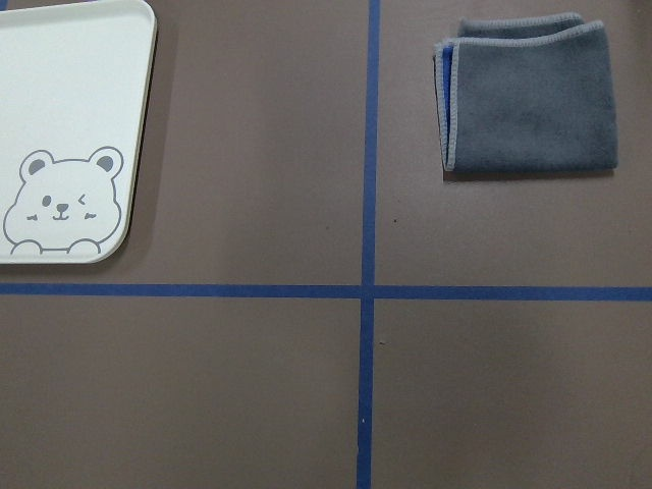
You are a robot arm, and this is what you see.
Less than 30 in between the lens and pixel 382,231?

Yes.

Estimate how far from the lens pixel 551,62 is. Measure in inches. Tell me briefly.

15 in or so.

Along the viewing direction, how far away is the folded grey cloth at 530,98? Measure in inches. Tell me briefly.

Looks like 15 in.

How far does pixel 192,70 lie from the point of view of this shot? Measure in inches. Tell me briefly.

About 17 in.

